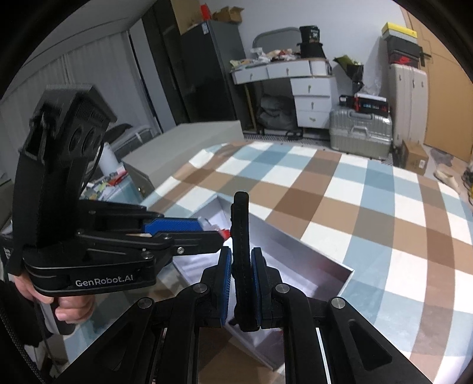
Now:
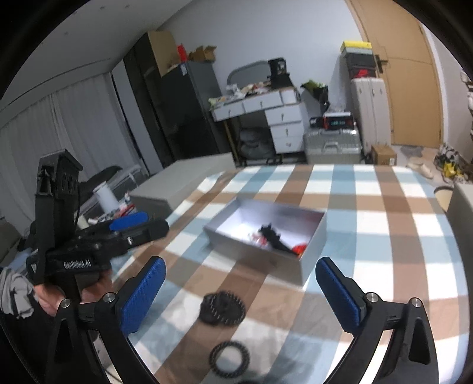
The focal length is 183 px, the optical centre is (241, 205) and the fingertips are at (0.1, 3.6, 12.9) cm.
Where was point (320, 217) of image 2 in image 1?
[345, 274]
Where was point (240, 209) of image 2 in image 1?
[223, 212]
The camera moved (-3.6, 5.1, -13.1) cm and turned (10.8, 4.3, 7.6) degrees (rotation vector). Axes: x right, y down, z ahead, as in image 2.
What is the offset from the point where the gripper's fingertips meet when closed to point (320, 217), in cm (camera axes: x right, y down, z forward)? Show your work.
In image 1: (345, 274)
Lens distortion: large, but it has little effect on this depth
With the camera's turn undone = (345, 274) rotated by (-10.8, -4.3, -7.6) degrees = (346, 298)
Parallax in y = 298 - 217 = 81 px
Pixels from centre = 298 - 205 = 93 px
Depth = (focal length * move down - pixels from centre * move ahead) / parallax = (183 * 5.1 - 93 * (-13.1)) / 81 = (933.3 - (-1218.3)) / 81 = 2151.6 / 81 = 26.6 cm
Right of the camera ≈ 12.1 cm
Down from the camera ≈ 1.9 cm
Offset = (right, down, depth) - fingertips = (12.1, 1.9, 26.6) - (0.1, 3.6, 12.9) = (12.0, -1.7, 13.7) cm
Is that point where the fingertips would close? no
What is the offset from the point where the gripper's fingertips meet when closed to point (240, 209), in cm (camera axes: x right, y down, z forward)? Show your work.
In image 1: (223, 212)
Lens distortion: small
With the camera's turn undone = (223, 212) rotated by (-10.8, -4.3, -7.6) degrees = (212, 251)
Parallax in y = 251 - 209 = 42 px
Pixels from centre = 251 - 205 = 46 px
Depth = (focal length * move down - pixels from centre * move ahead) / parallax = (183 * 5.1 - 46 * (-13.1)) / 42 = (933.3 - (-602.6)) / 42 = 1535.9 / 42 = 36.6 cm
Right of the camera = (x - centre x) * depth / focal length = (240 - 241) * 36.6 / 183 = -0.2 cm
Down from the camera = (y - centre y) * depth / focal length = (209 - 205) * 36.6 / 183 = 0.8 cm
Offset = (right, down, depth) - fingertips = (-0.2, 0.8, 36.6) - (0.1, 3.6, 12.9) = (-0.3, -2.8, 23.7) cm
Is that point where the fingertips would close? no
